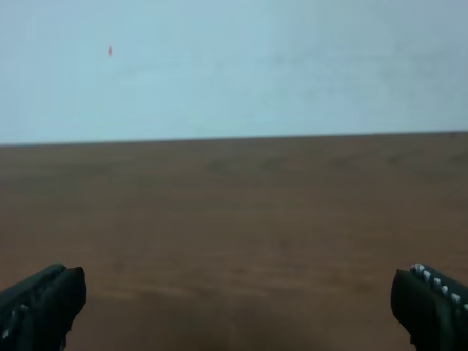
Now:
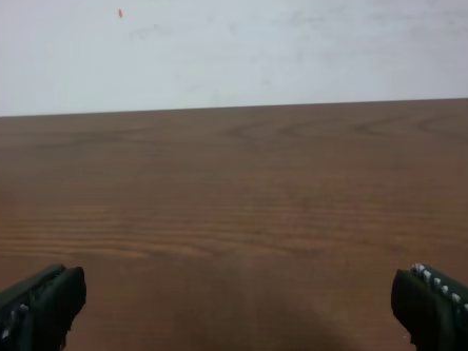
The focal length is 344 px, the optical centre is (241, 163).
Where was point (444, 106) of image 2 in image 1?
[415, 140]
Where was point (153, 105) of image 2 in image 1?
[140, 136]
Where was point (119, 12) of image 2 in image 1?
[109, 48]
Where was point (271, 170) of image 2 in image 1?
[254, 206]
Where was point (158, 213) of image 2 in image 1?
[147, 252]
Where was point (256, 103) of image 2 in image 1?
[240, 135]
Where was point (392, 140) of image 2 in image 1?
[367, 176]
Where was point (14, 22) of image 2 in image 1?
[4, 56]
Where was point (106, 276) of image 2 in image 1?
[98, 318]
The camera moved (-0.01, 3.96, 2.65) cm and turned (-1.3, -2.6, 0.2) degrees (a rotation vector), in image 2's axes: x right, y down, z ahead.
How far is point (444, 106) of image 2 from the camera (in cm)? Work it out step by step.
Same point in image 1: (415, 140)
Lens distortion: small
Corrected for the turn = (415, 140) rotated by (1.3, 2.6, -0.2) degrees = (435, 131)
Parallax in y = 131 - 106 = 25 px
Pixels from centre = 131 - 163 = -32 px
Depth = (focal length * move down - pixels from centre * move ahead) / parallax = (344 * 3.96 - (-32) * 2.65) / 25 = (1362.24 - (-84.8)) / 25 = 1447.04 / 25 = 57.9 cm
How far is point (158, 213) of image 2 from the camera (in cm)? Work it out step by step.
Same point in image 1: (147, 252)
Lens distortion: small
Corrected for the turn = (147, 252) rotated by (1.3, 2.6, -0.2) degrees = (164, 243)
Parallax in y = 243 - 213 = 30 px
Pixels from centre = 243 - 163 = 80 px
Depth = (focal length * move down - pixels from centre * move ahead) / parallax = (344 * 3.96 - 80 * 2.65) / 30 = (1362.24 - 212) / 30 = 1150.24 / 30 = 38.3 cm
